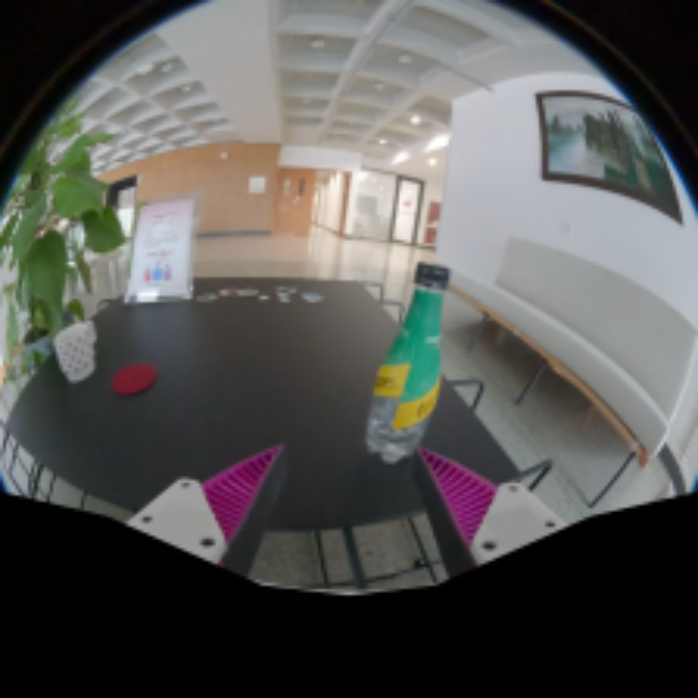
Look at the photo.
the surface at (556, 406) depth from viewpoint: 1.114 m
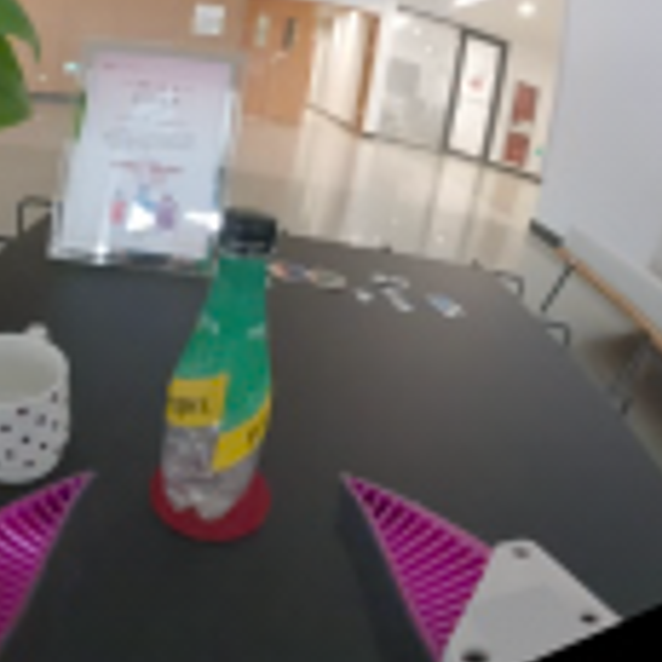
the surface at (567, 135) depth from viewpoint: 3.247 m
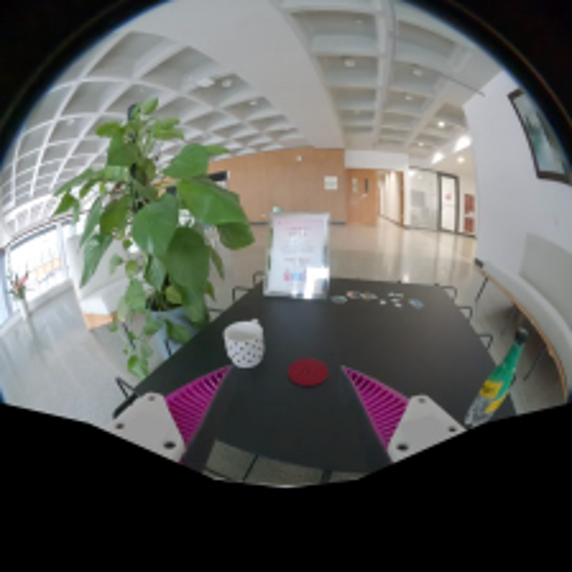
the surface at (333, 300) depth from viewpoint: 0.836 m
